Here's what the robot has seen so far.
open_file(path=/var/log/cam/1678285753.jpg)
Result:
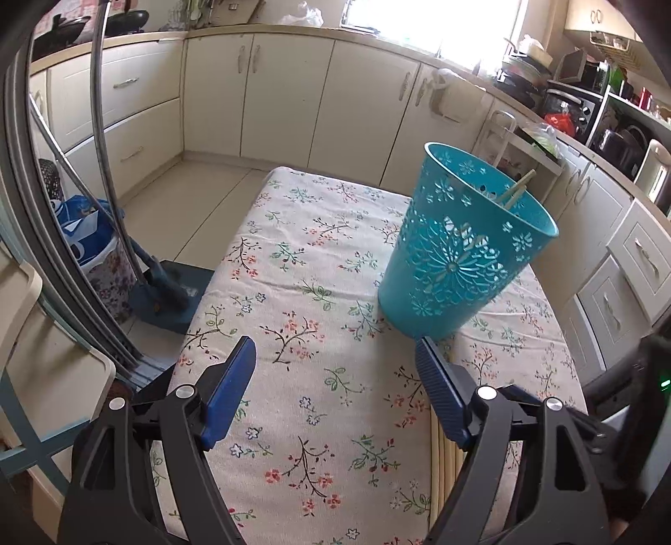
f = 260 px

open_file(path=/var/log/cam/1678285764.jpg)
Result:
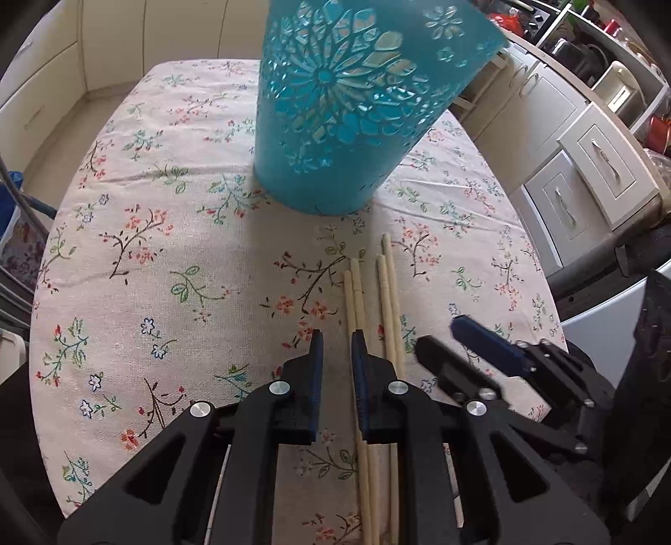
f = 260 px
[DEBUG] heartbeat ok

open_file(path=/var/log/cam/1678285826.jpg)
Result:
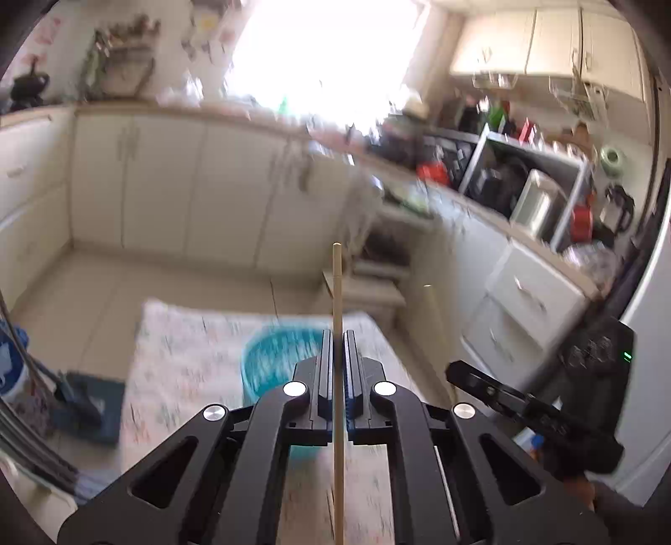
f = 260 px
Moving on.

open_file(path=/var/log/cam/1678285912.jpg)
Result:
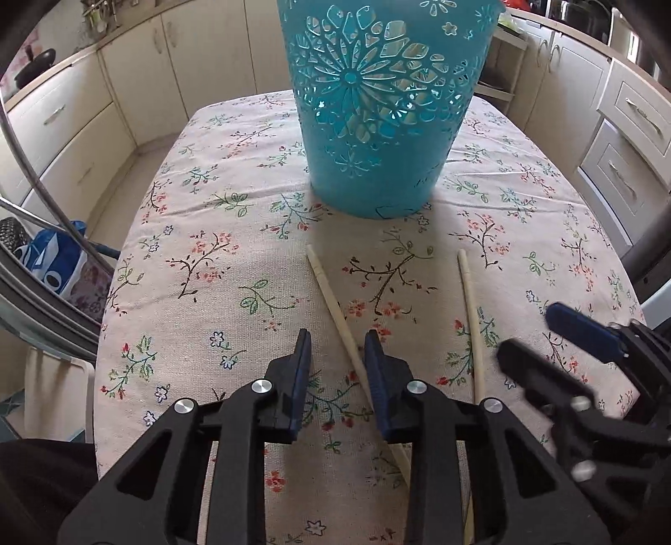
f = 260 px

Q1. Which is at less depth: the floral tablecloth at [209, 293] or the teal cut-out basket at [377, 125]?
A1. the teal cut-out basket

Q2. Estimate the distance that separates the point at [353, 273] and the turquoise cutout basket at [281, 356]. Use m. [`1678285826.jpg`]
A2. 0.921 meters

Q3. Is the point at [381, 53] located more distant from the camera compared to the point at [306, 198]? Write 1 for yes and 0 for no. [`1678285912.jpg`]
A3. 0

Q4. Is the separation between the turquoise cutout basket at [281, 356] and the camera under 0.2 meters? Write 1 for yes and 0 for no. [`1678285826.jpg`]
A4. 0

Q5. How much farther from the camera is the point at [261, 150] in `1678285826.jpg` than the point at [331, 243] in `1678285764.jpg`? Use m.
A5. 0.812 meters

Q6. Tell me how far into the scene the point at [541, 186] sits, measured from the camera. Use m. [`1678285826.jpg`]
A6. 0.793 meters

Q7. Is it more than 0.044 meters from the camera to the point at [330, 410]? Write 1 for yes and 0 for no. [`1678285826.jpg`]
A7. 1

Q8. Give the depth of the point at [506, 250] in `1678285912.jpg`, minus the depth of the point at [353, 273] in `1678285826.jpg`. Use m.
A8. -1.011 meters

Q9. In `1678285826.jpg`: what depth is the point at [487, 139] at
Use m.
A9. 1.078 meters

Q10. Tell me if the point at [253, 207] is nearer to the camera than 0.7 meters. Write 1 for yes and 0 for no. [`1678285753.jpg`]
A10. 1

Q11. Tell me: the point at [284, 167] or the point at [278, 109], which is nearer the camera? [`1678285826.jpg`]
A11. the point at [284, 167]

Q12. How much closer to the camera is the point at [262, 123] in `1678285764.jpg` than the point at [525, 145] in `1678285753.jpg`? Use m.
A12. 0.573 meters

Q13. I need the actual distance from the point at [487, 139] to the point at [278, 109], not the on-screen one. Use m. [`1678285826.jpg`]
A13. 1.245 meters

